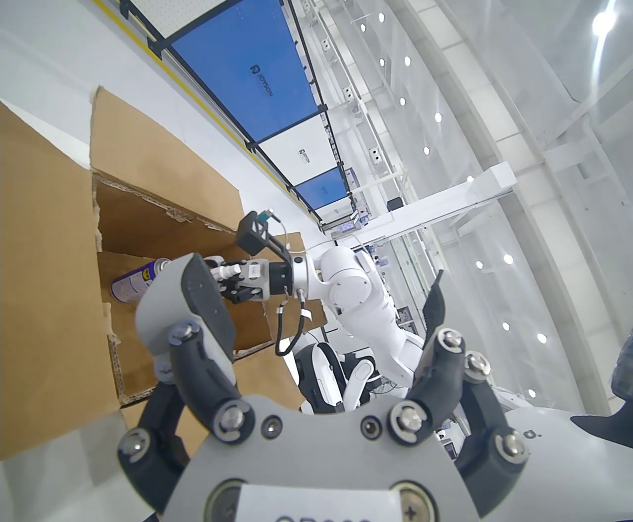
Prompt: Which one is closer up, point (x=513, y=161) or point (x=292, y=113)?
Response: point (x=292, y=113)

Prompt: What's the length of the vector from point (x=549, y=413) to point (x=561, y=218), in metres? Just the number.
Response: 5.57

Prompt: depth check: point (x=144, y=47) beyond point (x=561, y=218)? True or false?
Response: false

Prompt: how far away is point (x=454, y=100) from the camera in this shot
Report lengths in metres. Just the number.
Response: 4.76

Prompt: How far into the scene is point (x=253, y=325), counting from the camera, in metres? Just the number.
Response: 0.48

